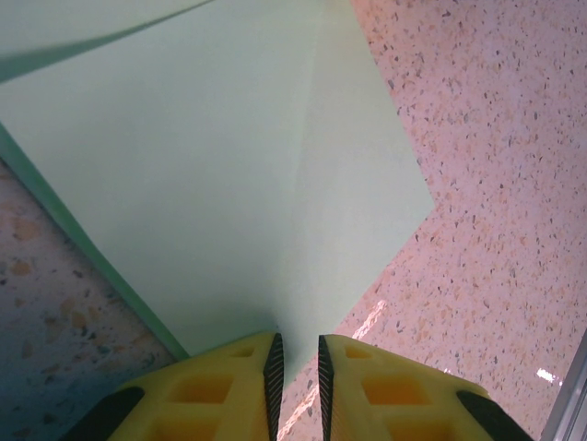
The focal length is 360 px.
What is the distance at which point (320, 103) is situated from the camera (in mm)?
98

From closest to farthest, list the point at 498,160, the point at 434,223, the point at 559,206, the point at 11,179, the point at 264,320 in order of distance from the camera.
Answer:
1. the point at 11,179
2. the point at 264,320
3. the point at 434,223
4. the point at 498,160
5. the point at 559,206

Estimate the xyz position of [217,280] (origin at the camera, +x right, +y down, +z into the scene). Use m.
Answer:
(-0.018, 0.014, 0.083)

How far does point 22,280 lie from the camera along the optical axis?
0.209 feet

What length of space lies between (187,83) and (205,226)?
0.031 metres

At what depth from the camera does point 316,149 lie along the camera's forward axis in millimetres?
99

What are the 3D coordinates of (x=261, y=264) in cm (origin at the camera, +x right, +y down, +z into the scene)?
(-0.8, 1.1, 9.1)

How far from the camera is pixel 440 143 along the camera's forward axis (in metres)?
0.131

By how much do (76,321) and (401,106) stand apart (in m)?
0.108

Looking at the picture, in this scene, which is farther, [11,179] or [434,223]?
[434,223]

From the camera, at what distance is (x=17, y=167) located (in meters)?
0.062

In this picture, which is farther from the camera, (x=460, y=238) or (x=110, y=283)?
(x=460, y=238)

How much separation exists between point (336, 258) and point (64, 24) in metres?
0.083

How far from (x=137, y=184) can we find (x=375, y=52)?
82 millimetres

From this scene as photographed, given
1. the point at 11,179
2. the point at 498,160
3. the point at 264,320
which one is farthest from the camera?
the point at 498,160

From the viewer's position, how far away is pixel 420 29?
0.399 feet

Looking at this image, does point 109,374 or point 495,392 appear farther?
point 495,392

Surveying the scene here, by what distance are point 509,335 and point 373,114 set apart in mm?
133

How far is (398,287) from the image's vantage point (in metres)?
0.123

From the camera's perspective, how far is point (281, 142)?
0.092m

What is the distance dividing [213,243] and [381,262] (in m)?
0.059

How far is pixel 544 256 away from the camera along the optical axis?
0.189m

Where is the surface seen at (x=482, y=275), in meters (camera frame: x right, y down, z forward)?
(0.082, 0.024, 0.154)
